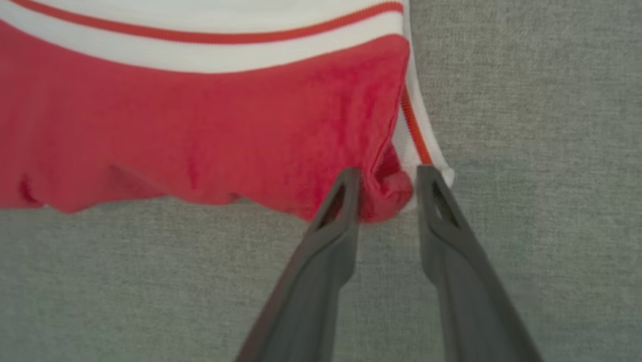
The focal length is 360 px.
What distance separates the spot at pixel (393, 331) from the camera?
13.8 centimetres from the camera.
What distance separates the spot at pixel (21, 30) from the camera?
14.1 centimetres from the camera.
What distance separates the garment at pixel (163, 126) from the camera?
13.2 centimetres from the camera.
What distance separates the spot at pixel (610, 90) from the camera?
10.5 centimetres from the camera.
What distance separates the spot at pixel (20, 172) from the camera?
14.4 centimetres from the camera.
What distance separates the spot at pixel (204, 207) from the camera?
14.9 centimetres from the camera.
